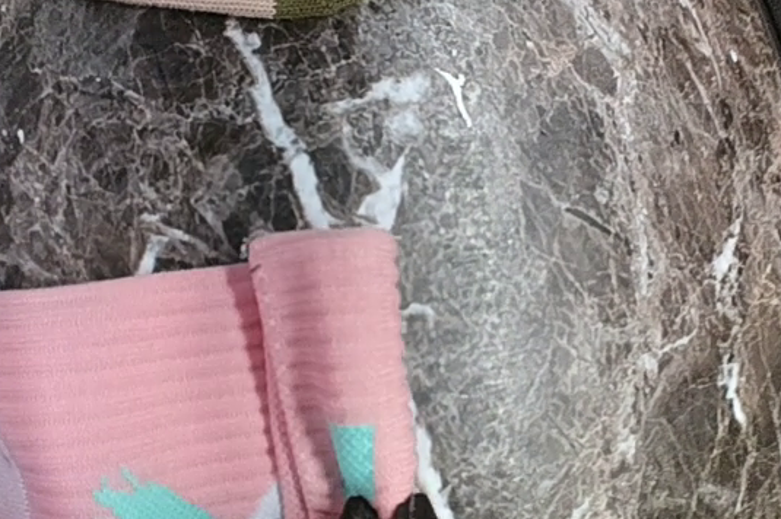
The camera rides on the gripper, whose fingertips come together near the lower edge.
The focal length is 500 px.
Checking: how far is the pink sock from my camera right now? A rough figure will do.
Estimated at 89 mm.
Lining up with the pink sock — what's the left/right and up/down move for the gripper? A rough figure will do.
Shift 54 mm left and 18 mm up.
